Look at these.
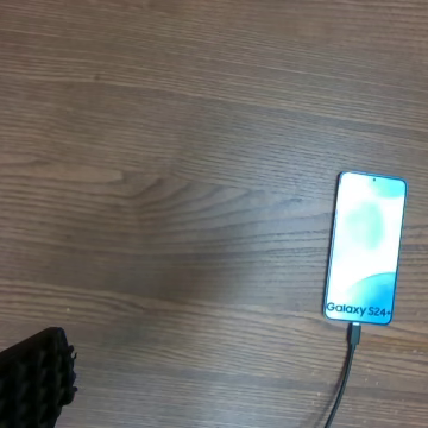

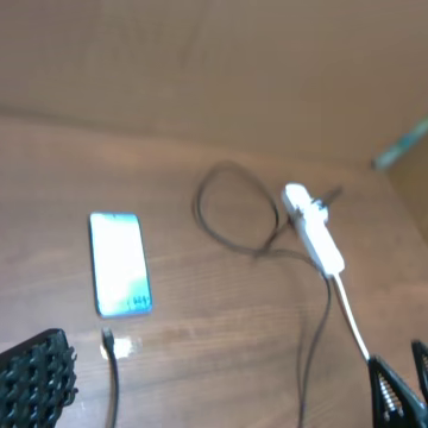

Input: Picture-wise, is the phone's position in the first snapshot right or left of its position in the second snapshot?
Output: right
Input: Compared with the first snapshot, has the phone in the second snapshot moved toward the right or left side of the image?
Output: left
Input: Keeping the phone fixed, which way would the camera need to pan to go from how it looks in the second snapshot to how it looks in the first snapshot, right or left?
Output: left
